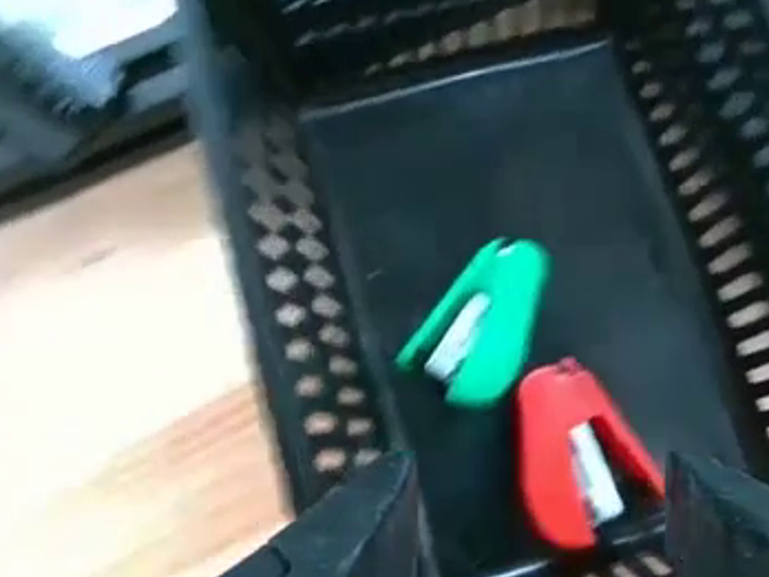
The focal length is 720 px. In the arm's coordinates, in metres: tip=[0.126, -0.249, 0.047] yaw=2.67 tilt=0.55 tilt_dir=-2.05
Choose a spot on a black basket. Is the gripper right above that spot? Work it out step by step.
Black basket: pixel (458, 100)
Where the gripper would land: (527, 483)
Offset right in the image ≈ -0.016 m
Offset up in the image ≈ 0.099 m
Image right, in the arm's axes = (cos(yaw), sin(yaw)) = (cos(2.67), sin(2.67)) = (-0.891, 0.454)
Image up, in the arm's axes = (-sin(yaw), cos(yaw)) = (-0.454, -0.891)
Move = offset right × image right + offset up × image up = -0.016 × (-0.891, 0.454) + 0.099 × (-0.454, -0.891) = (-0.031, -0.095) m
New position = tip + move = (0.126, -0.249) + (-0.031, -0.095) = (0.095, -0.344) m
Length of the move = √((-0.031)² + (-0.095)²) = 0.100 m
Lined up (within 0.02 m)? 0.100 ≥ 0.02, so no
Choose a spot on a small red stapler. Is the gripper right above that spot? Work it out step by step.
Small red stapler: pixel (571, 418)
Where the gripper would land: (527, 483)
Offset right in the image ≈ 0.011 m
Offset up in the image ≈ 0.014 m
Image right, in the arm's axes = (cos(yaw), sin(yaw)) = (cos(2.67), sin(2.67)) = (-0.891, 0.454)
Image up, in the arm's axes = (-sin(yaw), cos(yaw)) = (-0.454, -0.891)
Move = offset right × image right + offset up × image up = 0.011 × (-0.891, 0.454) + 0.014 × (-0.454, -0.891) = (-0.016, -0.007) m
New position = tip + move = (0.126, -0.249) + (-0.016, -0.007) = (0.110, -0.256) m
Length of the move = √((-0.016)² + (-0.007)²) = 0.017 m
Lined up (within 0.02 m)? 0.017 < 0.02, so yes
